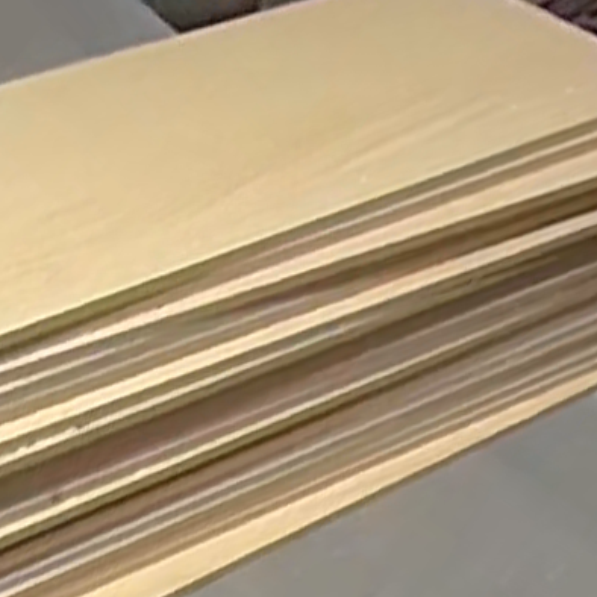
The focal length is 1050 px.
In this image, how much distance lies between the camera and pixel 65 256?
512 millimetres

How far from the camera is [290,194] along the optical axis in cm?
55.6

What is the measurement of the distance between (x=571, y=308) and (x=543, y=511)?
12.8 cm

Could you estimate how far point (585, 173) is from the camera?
23.25 inches

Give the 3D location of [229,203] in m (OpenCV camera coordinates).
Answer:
(-0.035, -0.048, 0.539)

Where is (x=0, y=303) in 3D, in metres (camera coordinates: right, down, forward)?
(-0.138, 0.003, 0.486)

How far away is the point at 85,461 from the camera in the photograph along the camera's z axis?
0.530 meters

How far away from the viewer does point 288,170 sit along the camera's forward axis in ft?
1.854

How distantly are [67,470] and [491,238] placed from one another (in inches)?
10.22

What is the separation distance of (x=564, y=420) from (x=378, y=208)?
20.3 cm

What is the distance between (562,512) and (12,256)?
337 millimetres

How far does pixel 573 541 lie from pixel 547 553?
17 mm

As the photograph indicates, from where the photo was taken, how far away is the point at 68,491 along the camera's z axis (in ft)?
1.743

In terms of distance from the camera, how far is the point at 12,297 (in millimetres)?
490

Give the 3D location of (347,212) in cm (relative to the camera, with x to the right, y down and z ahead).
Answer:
(2.5, -4.3, 53.2)

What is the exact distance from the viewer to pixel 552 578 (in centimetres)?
57.8

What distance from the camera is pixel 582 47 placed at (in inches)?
26.55
